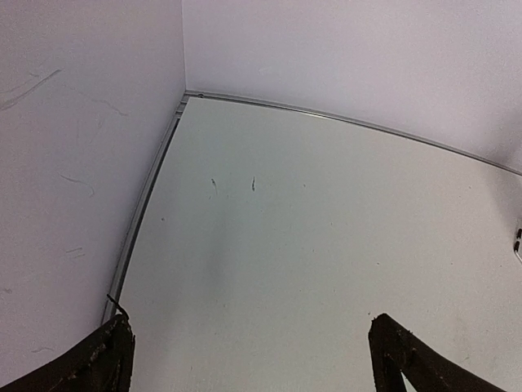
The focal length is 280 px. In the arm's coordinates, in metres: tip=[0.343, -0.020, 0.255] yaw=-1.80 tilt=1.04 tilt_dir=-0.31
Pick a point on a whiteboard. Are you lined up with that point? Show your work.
Whiteboard: at (294, 226)
Where the gripper would land if it went straight down: (227, 348)
Gap right in the image ≈ 0.094 m
Gap up in the image ≈ 0.175 m
Image right, in the arm's axes = (cos(yaw), sin(yaw)) = (cos(-1.80), sin(-1.80)) = (-0.227, -0.974)
Image up, in the arm's axes = (-sin(yaw), cos(yaw)) = (0.974, -0.227)
Move = gap right * image right + gap up * image up = 0.094 * (-0.227, -0.974) + 0.175 * (0.974, -0.227) = (0.149, -0.131) m
Goal = tip + move = (0.343, -0.020) + (0.149, -0.131) = (0.492, -0.151) m
Distance to move = sqrt(0.149^2 + (-0.131)^2) = 0.198 m
Lined up (within 0.02 m)? 0.198 >= 0.02, so no
